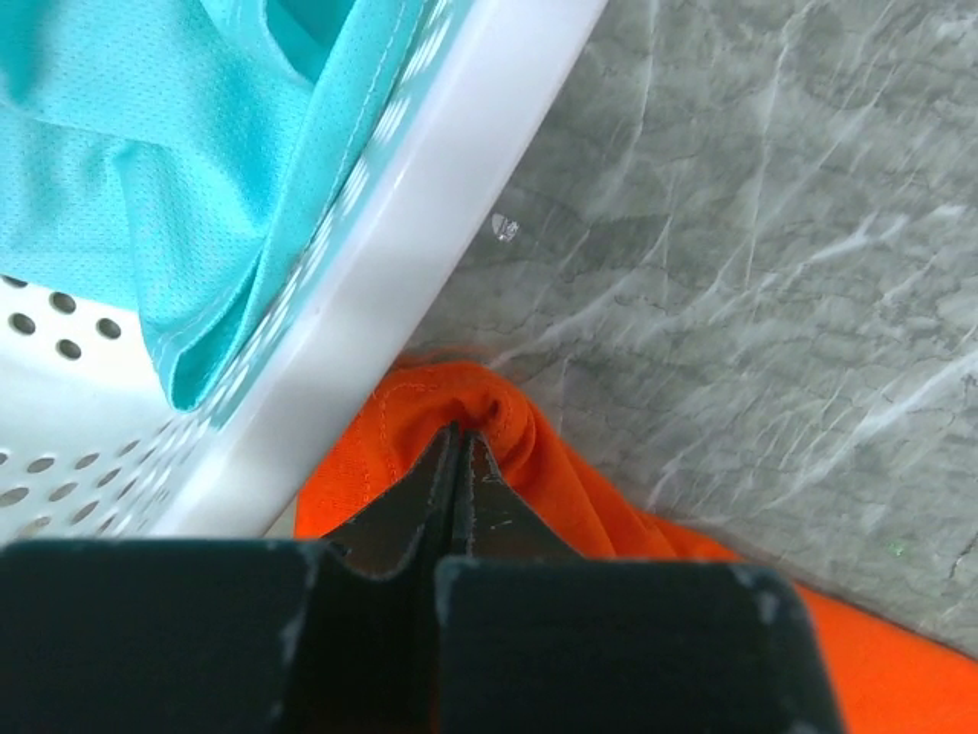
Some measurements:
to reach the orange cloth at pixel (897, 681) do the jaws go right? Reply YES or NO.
YES
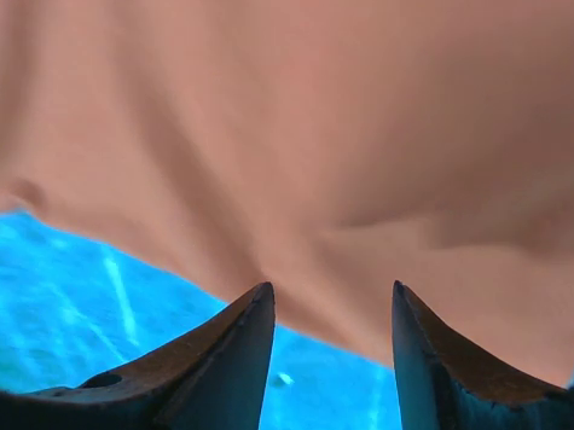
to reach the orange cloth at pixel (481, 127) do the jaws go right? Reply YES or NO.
YES
